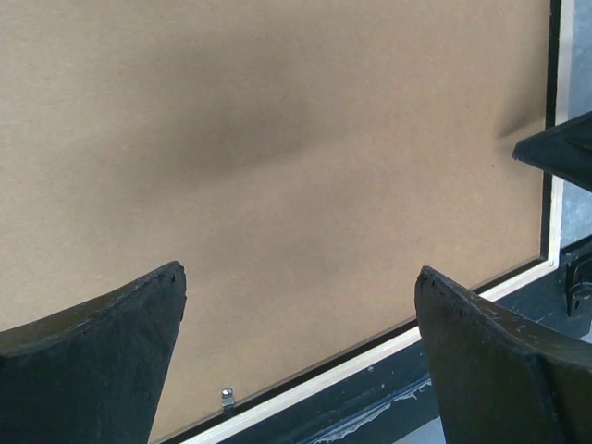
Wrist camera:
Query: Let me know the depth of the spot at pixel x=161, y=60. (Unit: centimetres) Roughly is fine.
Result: 21
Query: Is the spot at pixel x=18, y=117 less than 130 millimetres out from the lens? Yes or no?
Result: no
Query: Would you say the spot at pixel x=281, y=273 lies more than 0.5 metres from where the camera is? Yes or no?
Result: no
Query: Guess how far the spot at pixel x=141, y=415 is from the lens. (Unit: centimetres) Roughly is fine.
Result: 12
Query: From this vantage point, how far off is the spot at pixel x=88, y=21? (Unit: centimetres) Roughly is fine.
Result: 20
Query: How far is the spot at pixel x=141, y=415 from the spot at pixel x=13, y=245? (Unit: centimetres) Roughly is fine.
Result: 15
